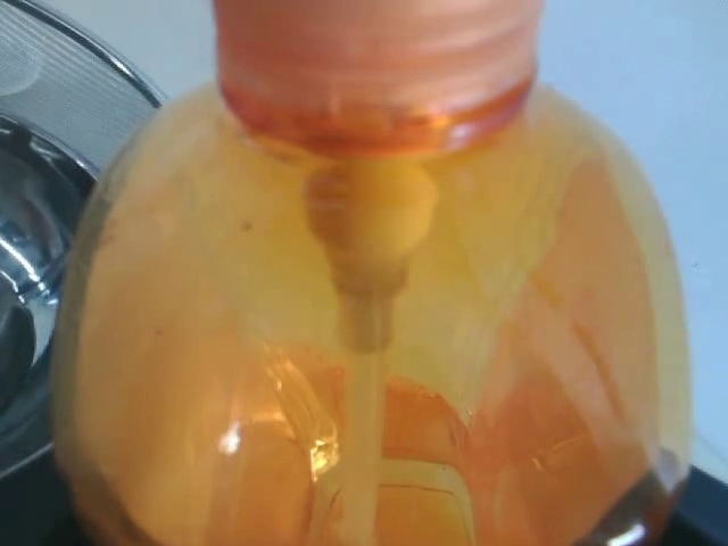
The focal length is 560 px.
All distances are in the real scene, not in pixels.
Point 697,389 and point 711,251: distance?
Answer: 120 mm
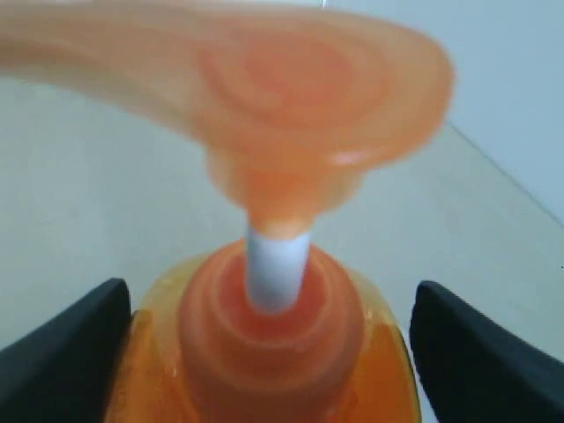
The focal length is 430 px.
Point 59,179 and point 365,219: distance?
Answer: 297 mm
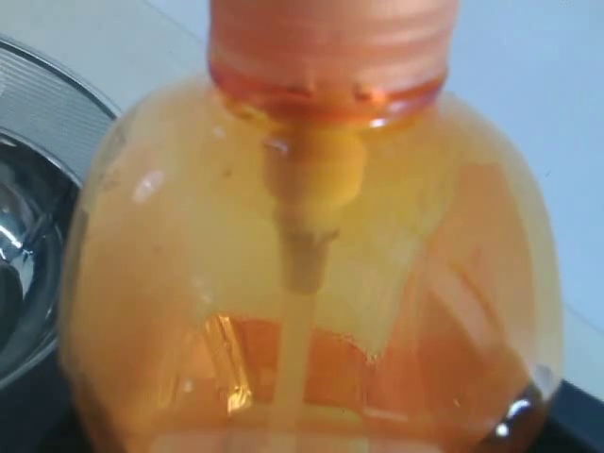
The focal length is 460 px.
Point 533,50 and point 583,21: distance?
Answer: 38 mm
